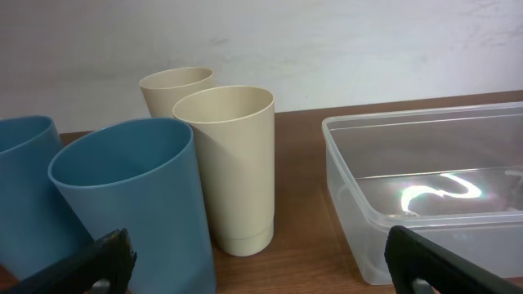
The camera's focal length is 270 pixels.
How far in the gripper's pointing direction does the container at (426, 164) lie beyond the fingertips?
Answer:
Roughly 26.1 cm.
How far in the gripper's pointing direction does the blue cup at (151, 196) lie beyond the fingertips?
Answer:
Roughly 6.6 cm.
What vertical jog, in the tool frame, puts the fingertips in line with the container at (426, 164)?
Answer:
11.7 cm down.
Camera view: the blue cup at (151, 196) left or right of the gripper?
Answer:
Left.
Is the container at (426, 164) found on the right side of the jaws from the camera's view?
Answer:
Yes.
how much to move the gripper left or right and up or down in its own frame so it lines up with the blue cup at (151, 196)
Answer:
7.0 cm left / 3.0 cm down.
